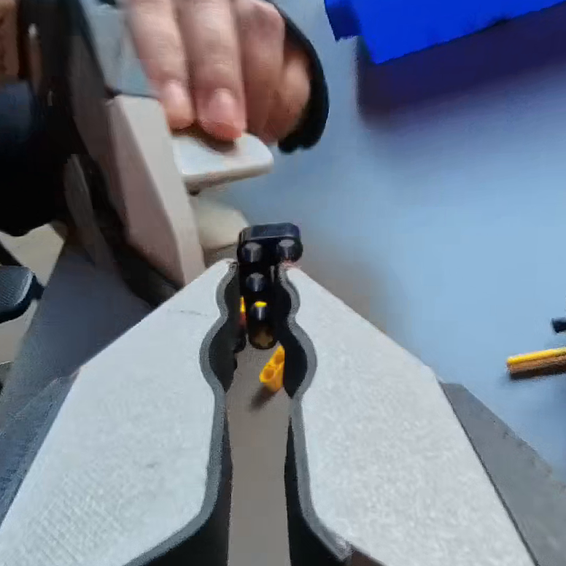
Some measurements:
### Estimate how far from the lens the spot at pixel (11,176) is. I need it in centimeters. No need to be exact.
The camera is 42 cm from the spot at pixel (11,176).

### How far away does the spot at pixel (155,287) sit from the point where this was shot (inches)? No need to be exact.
Approximately 7 in.

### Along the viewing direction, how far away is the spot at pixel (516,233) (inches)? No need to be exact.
It's 10 in away.

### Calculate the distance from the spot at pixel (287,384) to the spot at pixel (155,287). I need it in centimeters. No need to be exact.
It comes to 7 cm.

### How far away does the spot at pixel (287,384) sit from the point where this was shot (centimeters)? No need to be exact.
Somewhere near 12 cm.

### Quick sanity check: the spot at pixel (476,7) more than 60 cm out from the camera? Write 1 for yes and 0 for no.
0

